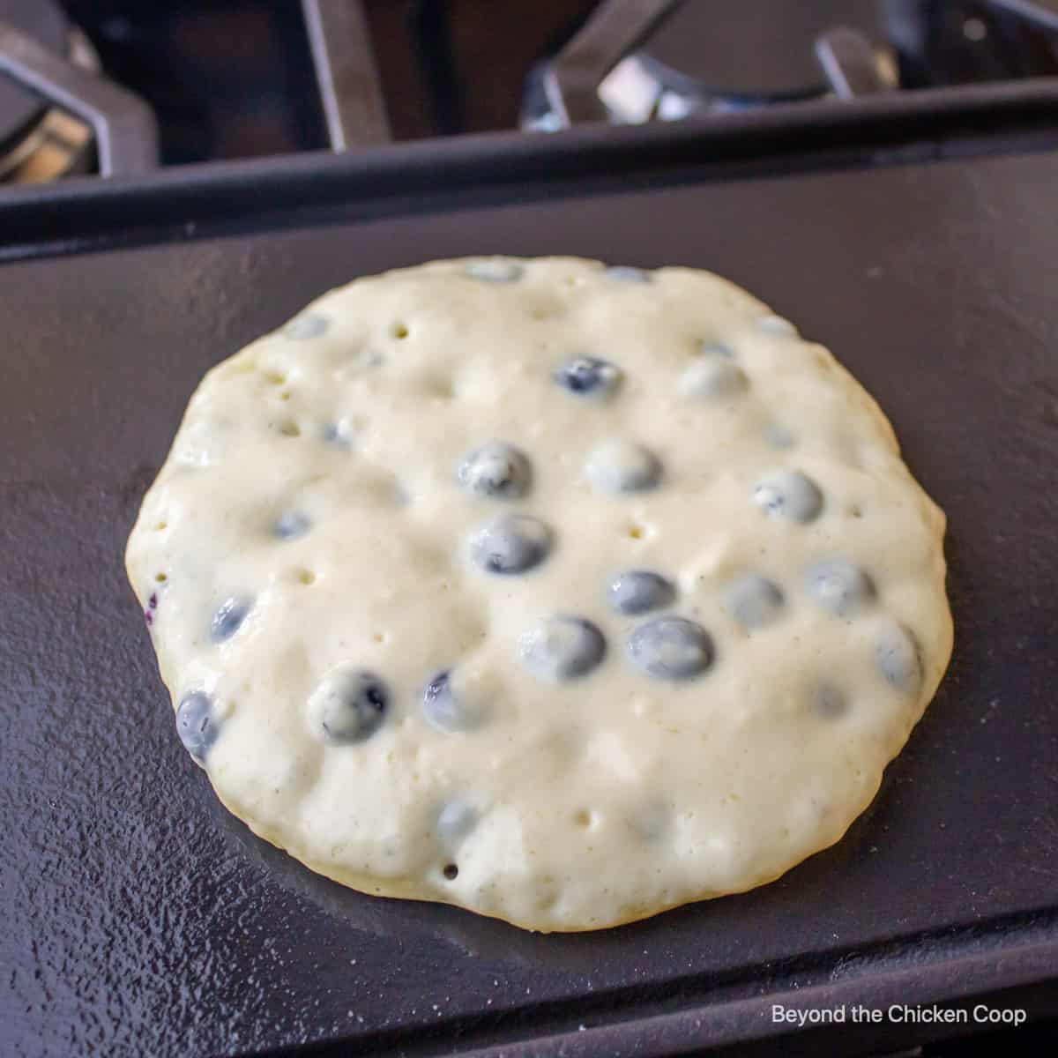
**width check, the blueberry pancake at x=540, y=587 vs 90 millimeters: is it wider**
Yes

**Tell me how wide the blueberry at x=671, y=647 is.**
13 millimeters

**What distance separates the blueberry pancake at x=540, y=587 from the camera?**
300 millimeters

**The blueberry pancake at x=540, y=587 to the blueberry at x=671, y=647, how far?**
24 millimeters

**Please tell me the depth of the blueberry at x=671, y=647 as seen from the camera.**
292 millimeters

